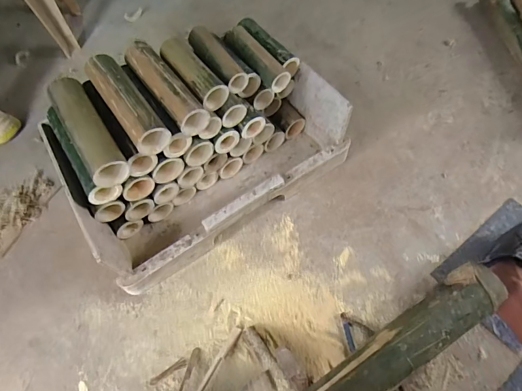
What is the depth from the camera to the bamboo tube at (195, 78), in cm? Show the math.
Edge pixels: (167, 39), (222, 105)
Real size across the line of sight ≈ 17.5 cm
Size in pixels = √((222 - 167)² + (105 - 39)²) = 86 px
Focal length ≈ 380 px
Depth = focal length × real size / size in pixels = 380 × 17.5 / 86 = 77.3 cm
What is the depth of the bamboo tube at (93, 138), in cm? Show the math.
Edge pixels: (59, 78), (117, 185)
Real size across the line of sight ≈ 22.8 cm
Size in pixels = √((117 - 59)² + (185 - 78)²) = 122 px
Depth = focal length × real size / size in pixels = 380 × 22.8 / 122 = 71.0 cm
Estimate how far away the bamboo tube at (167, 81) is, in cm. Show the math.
Edge pixels: (129, 45), (203, 130)
Real size across the line of sight ≈ 22.4 cm
Size in pixels = √((203 - 129)² + (130 - 45)²) = 113 px
Depth = focal length × real size / size in pixels = 380 × 22.4 / 113 = 75.3 cm
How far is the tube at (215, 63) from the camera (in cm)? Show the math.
Edge pixels: (191, 29), (243, 89)
Real size across the line of sight ≈ 17.0 cm
Size in pixels = √((243 - 191)² + (89 - 29)²) = 79 px
Depth = focal length × real size / size in pixels = 380 × 17.0 / 79 = 81.8 cm
